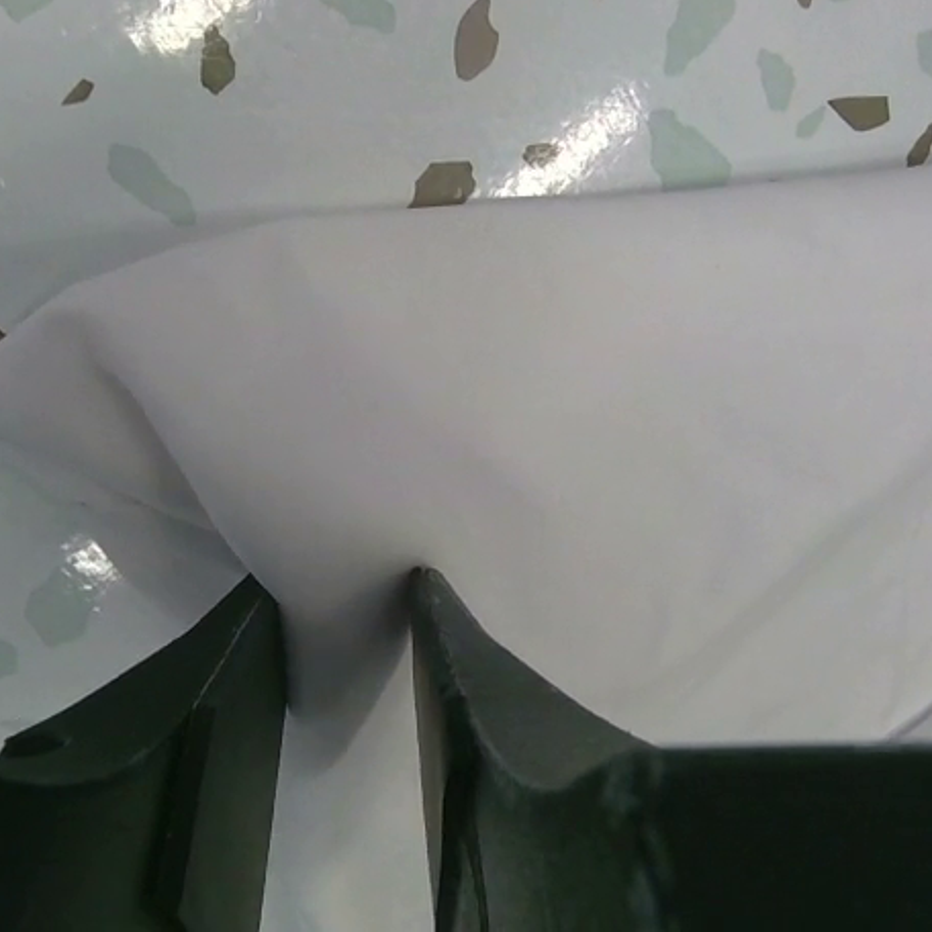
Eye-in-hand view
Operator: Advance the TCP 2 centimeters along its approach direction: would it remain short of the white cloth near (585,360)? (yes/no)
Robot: Yes
